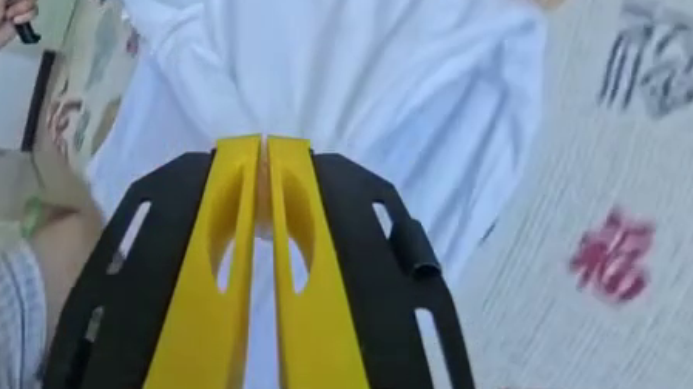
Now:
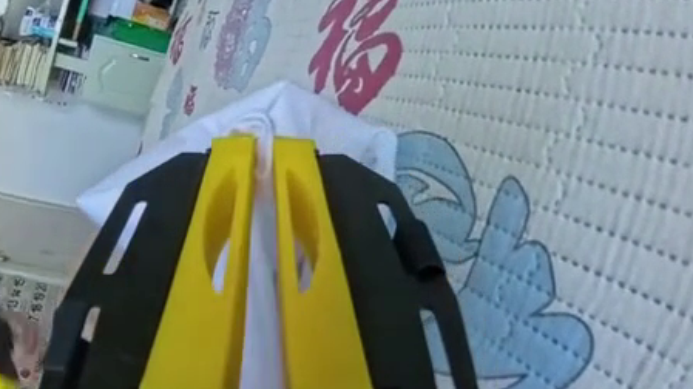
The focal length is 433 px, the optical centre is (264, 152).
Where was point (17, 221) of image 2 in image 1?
out of view
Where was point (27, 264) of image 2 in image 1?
out of view
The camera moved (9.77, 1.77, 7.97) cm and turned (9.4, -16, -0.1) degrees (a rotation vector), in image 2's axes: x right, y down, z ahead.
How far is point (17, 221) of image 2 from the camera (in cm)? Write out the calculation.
Same point in image 1: out of view, so can't triangulate
Depth: about 264.3 cm
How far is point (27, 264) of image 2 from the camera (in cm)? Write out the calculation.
Same point in image 1: out of view, so can't triangulate
Depth: about 223.4 cm
